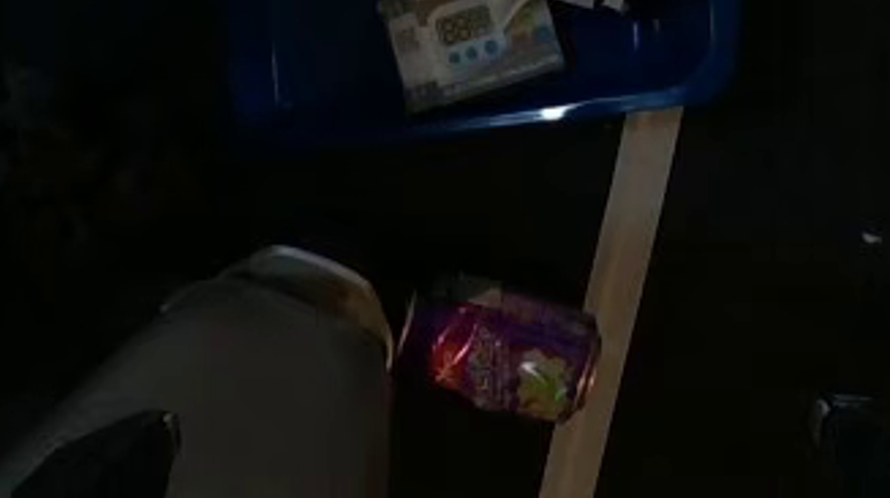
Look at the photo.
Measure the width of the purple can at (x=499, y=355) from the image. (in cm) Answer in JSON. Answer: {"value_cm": 6.7}
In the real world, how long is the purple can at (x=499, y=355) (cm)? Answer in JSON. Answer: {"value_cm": 10.4}
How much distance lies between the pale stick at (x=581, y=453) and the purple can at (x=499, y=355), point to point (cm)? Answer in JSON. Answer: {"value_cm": 10.0}
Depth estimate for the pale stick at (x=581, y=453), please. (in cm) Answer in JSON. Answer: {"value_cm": 63.5}
